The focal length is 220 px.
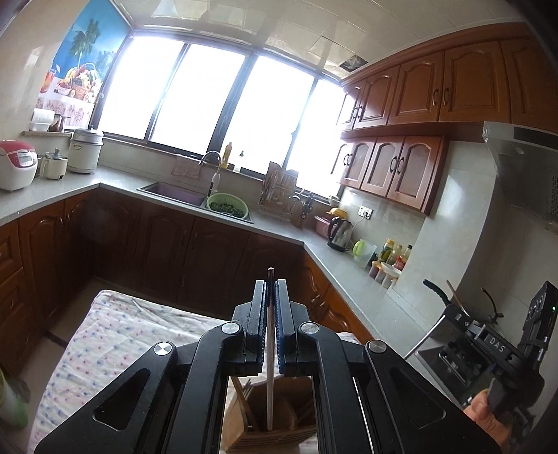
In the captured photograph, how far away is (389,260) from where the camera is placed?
126.5cm

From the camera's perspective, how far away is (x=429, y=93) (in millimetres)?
779

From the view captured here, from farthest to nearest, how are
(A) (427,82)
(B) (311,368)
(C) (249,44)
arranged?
(C) (249,44) → (A) (427,82) → (B) (311,368)

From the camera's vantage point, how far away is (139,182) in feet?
4.382

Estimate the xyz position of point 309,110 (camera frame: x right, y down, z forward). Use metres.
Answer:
(0.307, -1.122, 1.895)

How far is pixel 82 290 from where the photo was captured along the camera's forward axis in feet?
3.221

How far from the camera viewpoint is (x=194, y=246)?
4.165ft

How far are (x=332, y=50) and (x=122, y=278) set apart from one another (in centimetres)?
231.1

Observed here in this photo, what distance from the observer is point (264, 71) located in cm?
169.0

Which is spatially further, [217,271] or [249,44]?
[249,44]

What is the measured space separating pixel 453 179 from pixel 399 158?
38.6 centimetres

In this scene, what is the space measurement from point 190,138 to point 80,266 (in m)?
1.388

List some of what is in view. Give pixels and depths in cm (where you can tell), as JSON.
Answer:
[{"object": "thin chopstick", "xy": [269, 370]}, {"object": "wok", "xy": [438, 290], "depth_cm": 61.0}, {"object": "green colander", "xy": [227, 206], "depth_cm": 154.0}, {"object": "flowered cloth", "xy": [111, 338], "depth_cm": 31.0}, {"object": "fork", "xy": [245, 401], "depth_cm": 19.4}, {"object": "wooden utensil holder", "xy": [275, 420]}]

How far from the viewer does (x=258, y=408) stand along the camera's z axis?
0.734 ft

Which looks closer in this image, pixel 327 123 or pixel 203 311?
pixel 203 311

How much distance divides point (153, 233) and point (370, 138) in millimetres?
1603

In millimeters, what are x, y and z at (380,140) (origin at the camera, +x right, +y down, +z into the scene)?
(695, -587, 1312)

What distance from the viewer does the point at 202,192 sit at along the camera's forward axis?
5.490ft
